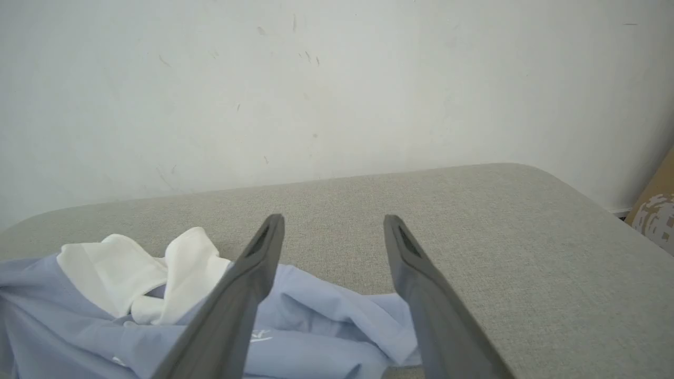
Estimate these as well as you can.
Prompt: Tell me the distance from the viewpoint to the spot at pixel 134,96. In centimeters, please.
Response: Approximately 51.9 cm.

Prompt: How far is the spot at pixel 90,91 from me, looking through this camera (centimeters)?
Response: Close to 50.9 cm.

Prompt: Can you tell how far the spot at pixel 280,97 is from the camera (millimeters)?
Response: Maybe 536 mm.

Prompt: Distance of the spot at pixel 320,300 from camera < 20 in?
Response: yes

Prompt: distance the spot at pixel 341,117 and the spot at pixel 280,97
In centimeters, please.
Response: Around 13.4 cm.

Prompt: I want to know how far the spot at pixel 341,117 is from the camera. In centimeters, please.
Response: It's about 56.4 cm away.

